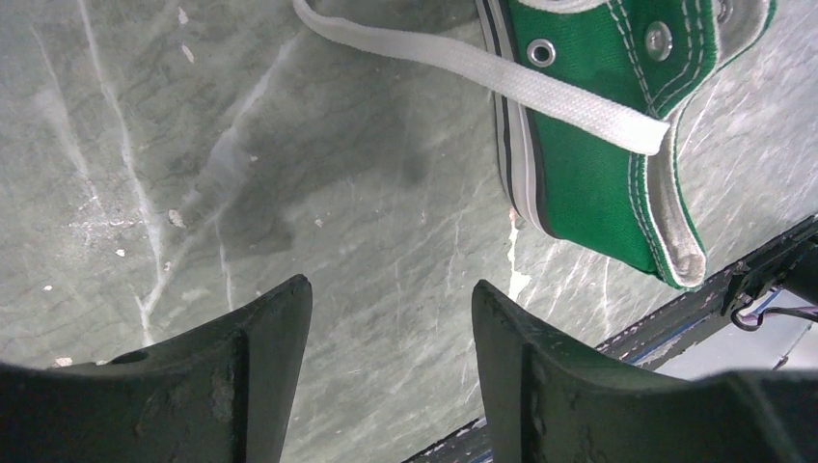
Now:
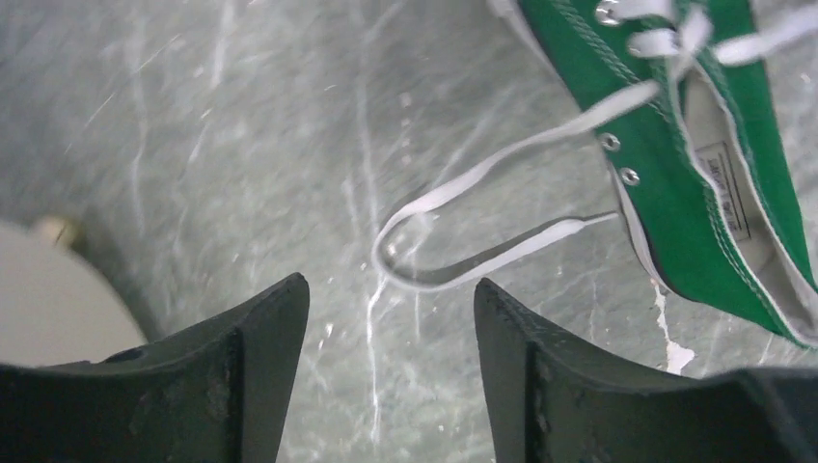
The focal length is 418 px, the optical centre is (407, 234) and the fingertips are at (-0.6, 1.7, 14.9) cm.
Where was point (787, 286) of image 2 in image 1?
[664, 228]
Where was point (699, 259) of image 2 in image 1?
[603, 206]
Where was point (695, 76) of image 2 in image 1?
out of view
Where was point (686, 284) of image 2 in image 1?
[571, 229]
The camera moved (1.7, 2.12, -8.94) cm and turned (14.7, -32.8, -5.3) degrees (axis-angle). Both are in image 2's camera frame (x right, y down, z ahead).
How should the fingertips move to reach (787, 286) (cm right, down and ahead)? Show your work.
Same point in image 1: (664, 228)
Lens distortion: small
Without the rotation = (664, 228) rotated by (-14.7, 32.8, 5.3) degrees = (1319, 463)
Parallax in x = 1319 - 787 = 532 px
Pixels from centre = 1319 - 407 = 912 px
Depth = (focal length * move right - pixels from centre * move ahead) / parallax = (418 * 1.7 - 912 * (-8.94)) / 532 = (710.6 - (-8153.28)) / 532 = 8863.88 / 532 = 16.7 cm
Right of the camera ~ 15.4 cm
Down from the camera ~ 2.1 cm
Offset = (right, down, depth) - fingertips = (15.4, 2.1, 16.7) - (-0.6, 1.7, 14.9) = (16.0, 0.4, 1.8) cm
Between the fingers? no
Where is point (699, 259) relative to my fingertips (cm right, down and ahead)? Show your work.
Same point in image 1: (603, 206)
Lens distortion: small
Without the rotation = (603, 206) rotated by (-14.7, 32.8, 5.3) degrees = (1089, 387)
Parallax in x = 1089 - 699 = 390 px
Pixels from centre = 1089 - 407 = 682 px
Depth = (focal length * move right - pixels from centre * move ahead) / parallax = (418 * 1.7 - 682 * (-8.94)) / 390 = (710.6 - (-6097.08)) / 390 = 6807.68 / 390 = 17.5 cm
Right of the camera ~ 12.4 cm
Down from the camera ~ 1.1 cm
Offset = (right, down, depth) - fingertips = (12.4, 1.1, 17.5) - (-0.6, 1.7, 14.9) = (13.0, -0.6, 2.6) cm
Between the fingers? no
